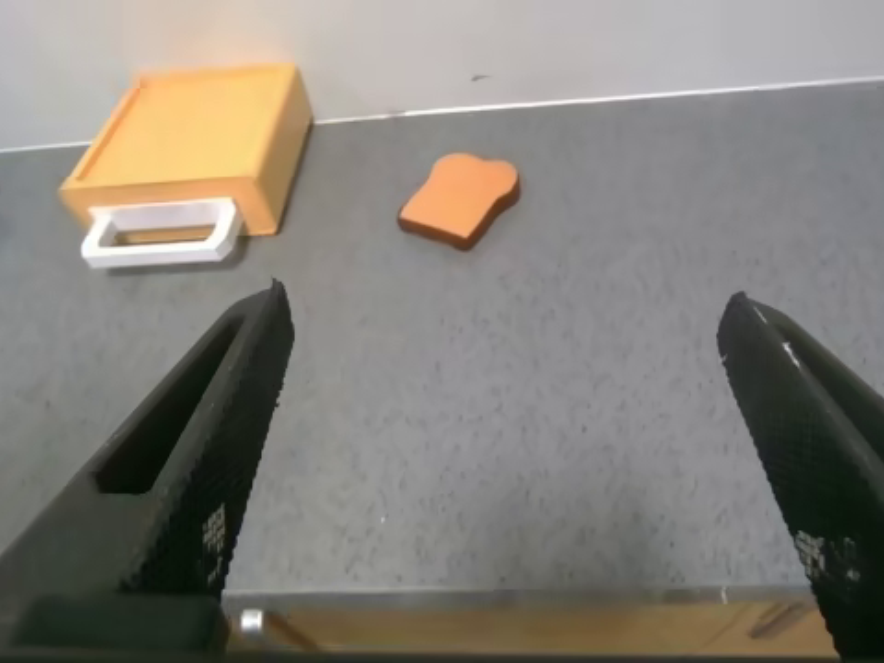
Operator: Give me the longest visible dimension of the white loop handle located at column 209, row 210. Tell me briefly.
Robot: Tip to tip, the white loop handle located at column 209, row 210 measures about 15.0 cm.
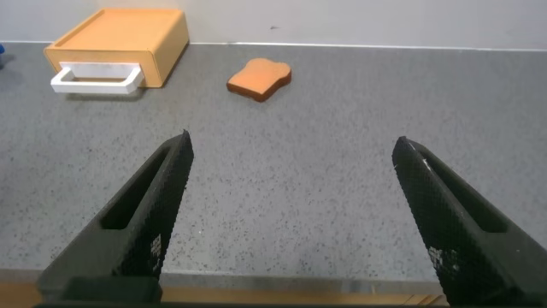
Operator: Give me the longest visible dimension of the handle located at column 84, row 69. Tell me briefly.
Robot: Tip to tip, the handle located at column 84, row 69 measures about 15.4 cm.
